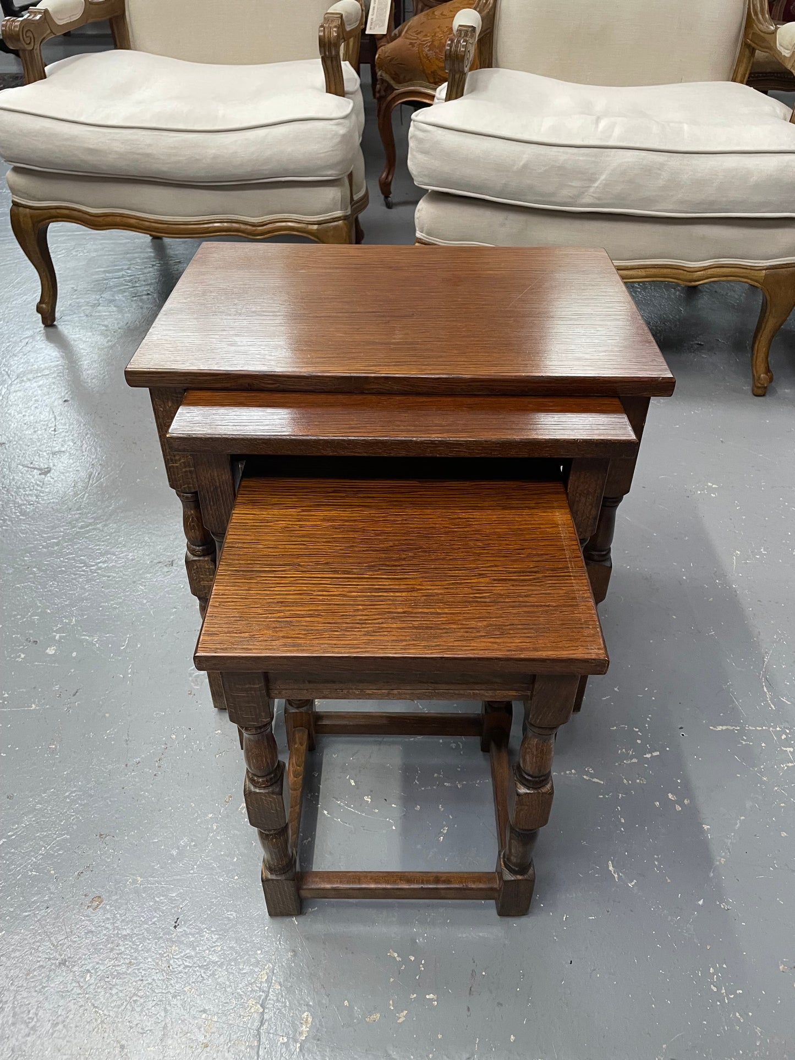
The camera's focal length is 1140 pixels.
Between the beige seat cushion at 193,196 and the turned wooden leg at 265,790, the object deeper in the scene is the beige seat cushion.
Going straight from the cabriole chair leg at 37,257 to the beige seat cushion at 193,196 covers 0.36 m.
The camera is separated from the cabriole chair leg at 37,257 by 2.18 m.
